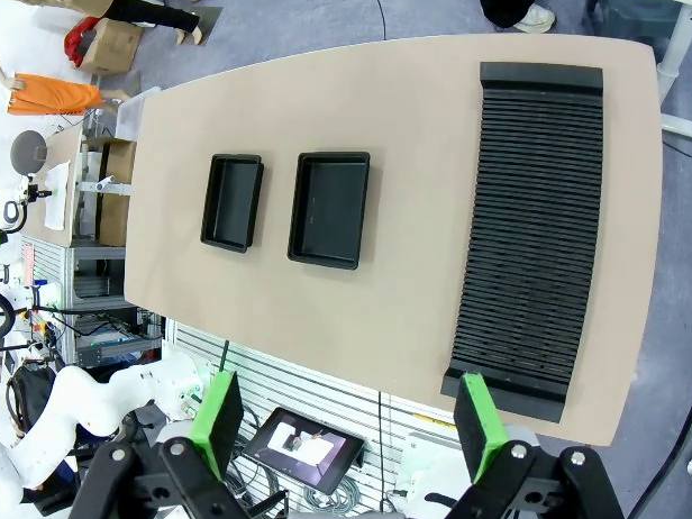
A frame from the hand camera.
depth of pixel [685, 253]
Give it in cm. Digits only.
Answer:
104.9
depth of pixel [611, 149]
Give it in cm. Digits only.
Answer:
45.9
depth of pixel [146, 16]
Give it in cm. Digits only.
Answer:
183.3
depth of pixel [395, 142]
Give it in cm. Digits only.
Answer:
62.8
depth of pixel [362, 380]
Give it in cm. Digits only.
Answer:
66.1
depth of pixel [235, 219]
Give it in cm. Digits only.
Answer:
80.3
